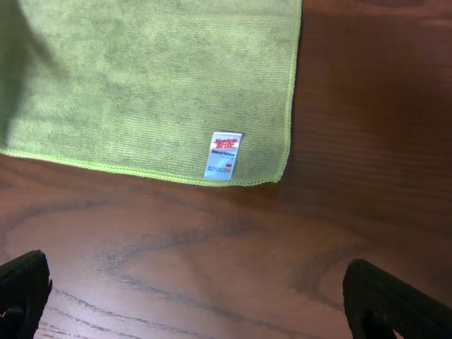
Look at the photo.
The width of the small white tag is 19 mm.
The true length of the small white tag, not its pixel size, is 36 mm.
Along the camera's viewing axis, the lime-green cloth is 251 mm out.
